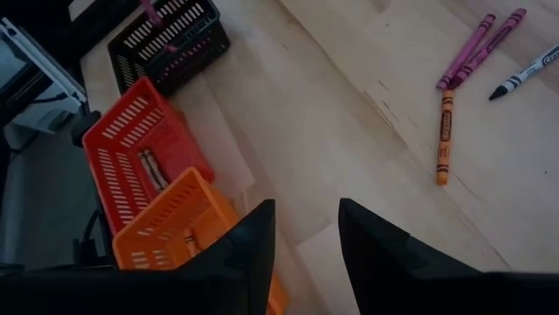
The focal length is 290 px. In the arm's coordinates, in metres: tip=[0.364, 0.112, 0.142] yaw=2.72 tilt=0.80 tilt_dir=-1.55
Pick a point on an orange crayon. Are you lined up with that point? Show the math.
Orange crayon: pixel (443, 157)
Spot straight below the gripper: (367, 237)
Offset right in the image ≈ 0.069 m
Offset up in the image ≈ 0.062 m
Image right, in the arm's axes = (cos(yaw), sin(yaw)) = (cos(2.72), sin(2.72)) = (-0.912, 0.409)
Image up, in the arm's axes = (-sin(yaw), cos(yaw)) = (-0.409, -0.912)
Move = offset right · image right + offset up · image up = 0.069 · (-0.912, 0.409) + 0.062 · (-0.409, -0.912) = (-0.088, -0.028) m
Target = tip + move = (0.364, 0.112) + (-0.088, -0.028) = (0.276, 0.084) m
Distance to move = √((-0.088)² + (-0.028)²) = 0.092 m
Lined up (within 0.02 m)? 0.092 ≥ 0.02, so no
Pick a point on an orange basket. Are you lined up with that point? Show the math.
Orange basket: pixel (190, 206)
Spot straight below the gripper: (367, 237)
Offset right in the image ≈ -0.168 m
Offset up in the image ≈ 0.033 m
Image right, in the arm's axes = (cos(yaw), sin(yaw)) = (cos(2.72), sin(2.72)) = (-0.912, 0.409)
Image up, in the arm's axes = (-sin(yaw), cos(yaw)) = (-0.409, -0.912)
Move = offset right · image right + offset up · image up = -0.168 · (-0.912, 0.409) + 0.033 · (-0.409, -0.912) = (0.140, -0.099) m
Target = tip + move = (0.364, 0.112) + (0.140, -0.099) = (0.504, 0.013) m
Distance to move = √(0.140² + (-0.099)²) = 0.171 m
Lined up (within 0.02 m)? 0.171 ≥ 0.02, so no
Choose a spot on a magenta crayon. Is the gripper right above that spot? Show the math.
Magenta crayon: pixel (486, 24)
Spot straight below the gripper: (367, 237)
Offset right in the image ≈ 0.123 m
Offset up in the image ≈ 0.180 m
Image right, in the arm's axes = (cos(yaw), sin(yaw)) = (cos(2.72), sin(2.72)) = (-0.912, 0.409)
Image up, in the arm's axes = (-sin(yaw), cos(yaw)) = (-0.409, -0.912)
Move = offset right · image right + offset up · image up = 0.123 · (-0.912, 0.409) + 0.180 · (-0.409, -0.912) = (-0.186, -0.114) m
Target = tip + move = (0.364, 0.112) + (-0.186, -0.114) = (0.178, -0.002) m
Distance to move = √((-0.186)² + (-0.114)²) = 0.218 m
Lined up (within 0.02 m)? 0.218 ≥ 0.02, so no
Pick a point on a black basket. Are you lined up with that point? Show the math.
Black basket: pixel (177, 62)
Spot straight below the gripper: (367, 237)
Offset right in the image ≈ -0.198 m
Offset up in the image ≈ 0.209 m
Image right, in the arm's axes = (cos(yaw), sin(yaw)) = (cos(2.72), sin(2.72)) = (-0.912, 0.409)
Image up, in the arm's axes = (-sin(yaw), cos(yaw)) = (-0.409, -0.912)
Move = offset right · image right + offset up · image up = -0.198 · (-0.912, 0.409) + 0.209 · (-0.409, -0.912) = (0.095, -0.272) m
Target = tip + move = (0.364, 0.112) + (0.095, -0.272) = (0.459, -0.160) m
Distance to move = √(0.095² + (-0.272)²) = 0.288 m
Lined up (within 0.02 m)? 0.288 ≥ 0.02, so no
